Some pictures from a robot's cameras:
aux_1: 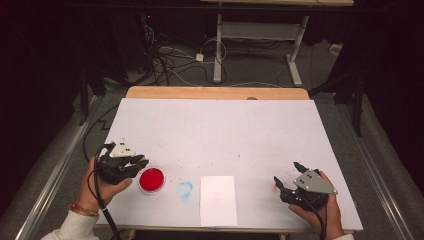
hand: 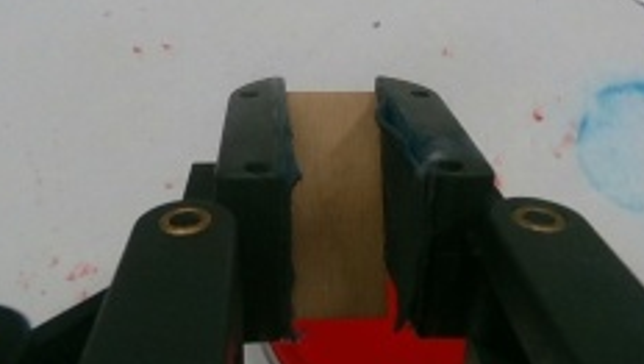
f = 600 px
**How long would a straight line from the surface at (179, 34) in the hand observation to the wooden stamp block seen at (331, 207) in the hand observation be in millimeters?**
About 159 millimeters.

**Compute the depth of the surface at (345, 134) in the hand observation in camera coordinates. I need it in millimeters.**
About 109 millimeters.

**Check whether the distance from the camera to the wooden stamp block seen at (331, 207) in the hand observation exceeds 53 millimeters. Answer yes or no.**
Yes.

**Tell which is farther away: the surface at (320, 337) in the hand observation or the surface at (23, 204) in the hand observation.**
The surface at (23, 204) in the hand observation.

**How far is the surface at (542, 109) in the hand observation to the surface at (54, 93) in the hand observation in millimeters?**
About 186 millimeters.

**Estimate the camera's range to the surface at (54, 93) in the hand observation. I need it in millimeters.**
About 233 millimeters.

